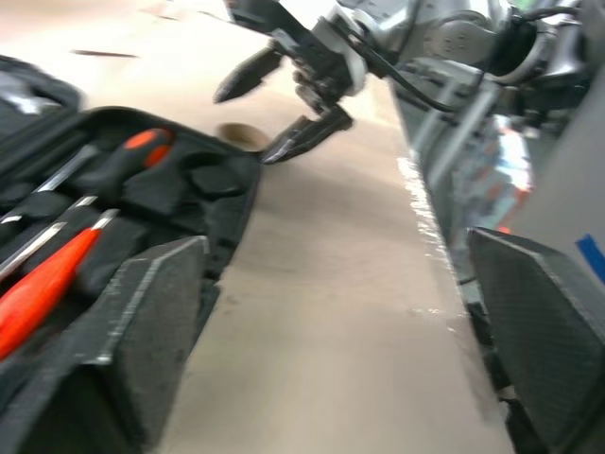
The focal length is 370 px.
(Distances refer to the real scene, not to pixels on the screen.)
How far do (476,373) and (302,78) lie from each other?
0.260 metres

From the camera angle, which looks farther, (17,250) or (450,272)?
(450,272)

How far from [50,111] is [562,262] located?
31.3cm

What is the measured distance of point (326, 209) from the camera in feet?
1.056

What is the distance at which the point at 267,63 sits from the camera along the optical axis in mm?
330

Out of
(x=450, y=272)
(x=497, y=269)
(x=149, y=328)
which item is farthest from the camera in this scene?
(x=450, y=272)

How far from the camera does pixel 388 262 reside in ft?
0.972

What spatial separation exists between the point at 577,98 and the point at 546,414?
12.44 inches

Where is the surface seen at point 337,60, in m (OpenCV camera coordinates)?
(0.026, -0.130, 0.287)

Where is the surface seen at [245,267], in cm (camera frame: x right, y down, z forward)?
(-3.8, 2.6, 24.5)

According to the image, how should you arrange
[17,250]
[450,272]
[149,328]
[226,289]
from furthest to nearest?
[450,272], [226,289], [17,250], [149,328]

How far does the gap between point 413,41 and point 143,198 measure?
0.255 m

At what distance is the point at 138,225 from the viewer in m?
0.214

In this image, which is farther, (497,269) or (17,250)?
(17,250)

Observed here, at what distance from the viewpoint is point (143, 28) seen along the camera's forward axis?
49.4 centimetres

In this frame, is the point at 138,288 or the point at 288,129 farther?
the point at 288,129

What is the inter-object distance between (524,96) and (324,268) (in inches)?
9.37

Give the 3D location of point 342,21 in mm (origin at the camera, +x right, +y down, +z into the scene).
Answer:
(29, -155, 277)

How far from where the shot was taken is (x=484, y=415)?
22.0 cm

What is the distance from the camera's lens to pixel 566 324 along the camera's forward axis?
0.205 ft

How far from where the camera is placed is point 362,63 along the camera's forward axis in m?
0.293

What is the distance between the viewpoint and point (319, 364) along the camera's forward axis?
0.686 feet

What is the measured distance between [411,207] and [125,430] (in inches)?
13.45
